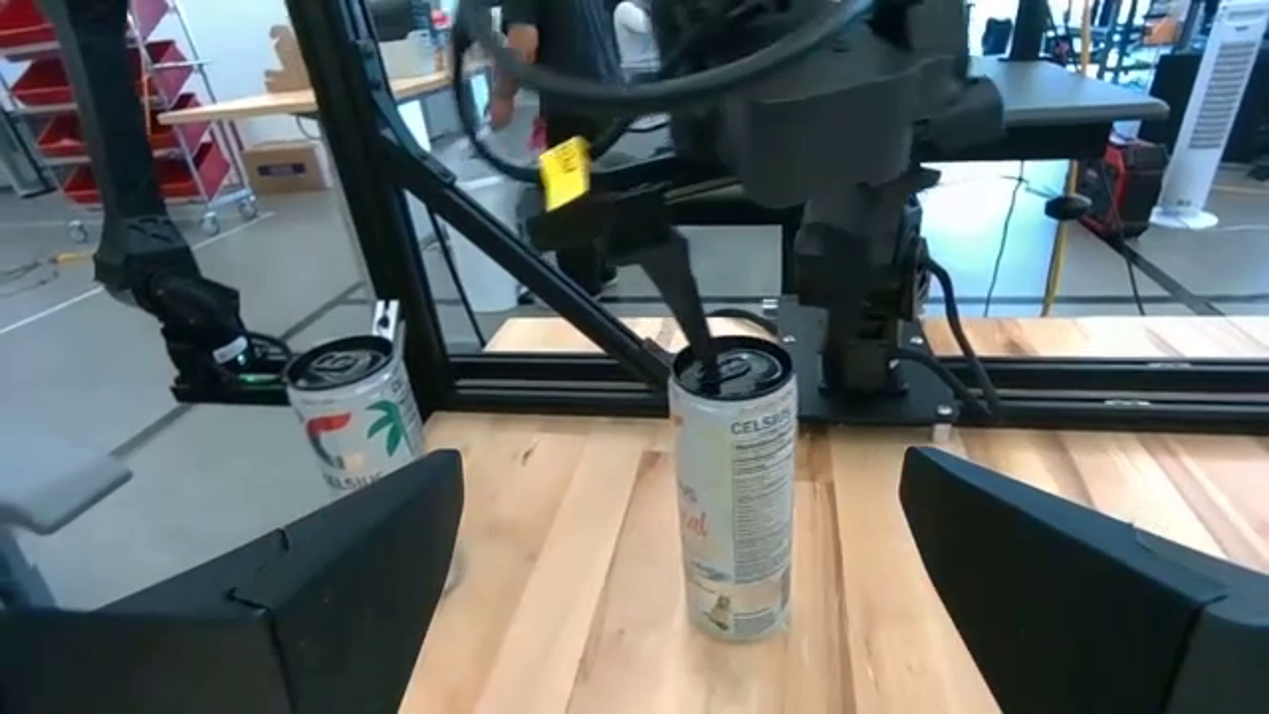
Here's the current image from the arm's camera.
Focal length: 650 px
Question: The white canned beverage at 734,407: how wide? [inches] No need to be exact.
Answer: approx. 2 inches

